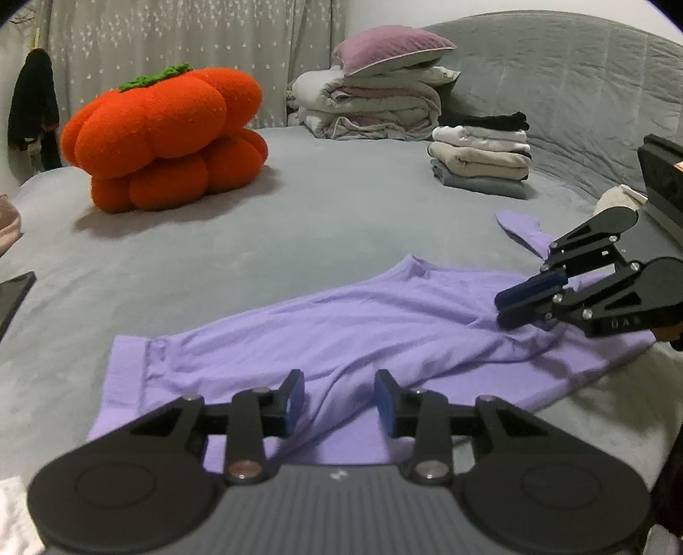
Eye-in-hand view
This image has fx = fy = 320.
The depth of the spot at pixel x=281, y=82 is 1978 millimetres.
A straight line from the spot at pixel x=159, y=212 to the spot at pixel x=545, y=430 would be 526 millimetres long.
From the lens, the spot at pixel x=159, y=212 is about 432 millimetres away.
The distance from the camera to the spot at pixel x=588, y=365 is 195 millimetres.
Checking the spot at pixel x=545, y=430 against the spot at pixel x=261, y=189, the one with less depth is the spot at pixel x=545, y=430.
